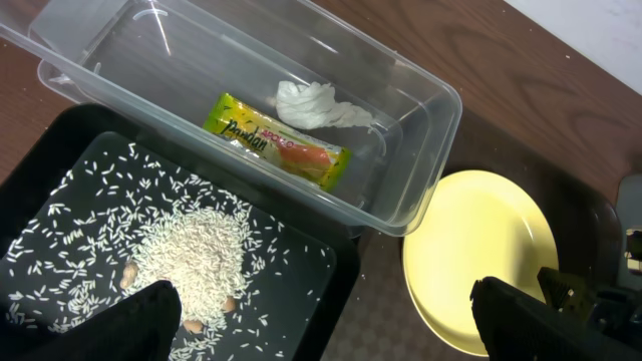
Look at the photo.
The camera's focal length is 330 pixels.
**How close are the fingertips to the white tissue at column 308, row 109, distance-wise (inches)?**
9.1 inches

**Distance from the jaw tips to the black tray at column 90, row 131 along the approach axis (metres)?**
0.199 metres

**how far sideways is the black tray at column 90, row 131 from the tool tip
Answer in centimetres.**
20.3 centimetres left

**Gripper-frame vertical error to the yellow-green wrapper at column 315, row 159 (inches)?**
1.8 inches down

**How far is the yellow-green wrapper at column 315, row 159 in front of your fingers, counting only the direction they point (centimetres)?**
21.6 centimetres

